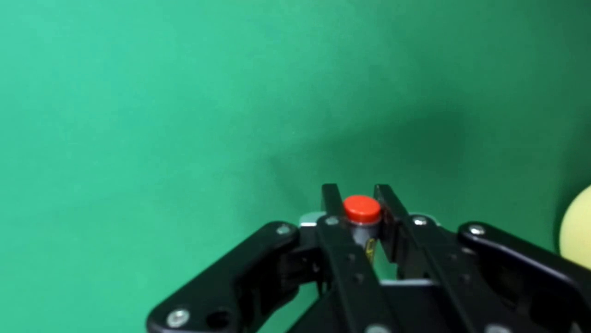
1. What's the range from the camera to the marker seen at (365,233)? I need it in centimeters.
14.8 centimeters
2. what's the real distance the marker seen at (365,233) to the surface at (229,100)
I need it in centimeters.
12.5 centimeters
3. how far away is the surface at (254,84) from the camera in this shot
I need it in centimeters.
21.9 centimeters
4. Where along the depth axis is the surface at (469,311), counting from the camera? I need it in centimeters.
7.5 centimeters
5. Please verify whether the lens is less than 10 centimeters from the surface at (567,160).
no
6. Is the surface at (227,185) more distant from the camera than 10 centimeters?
yes
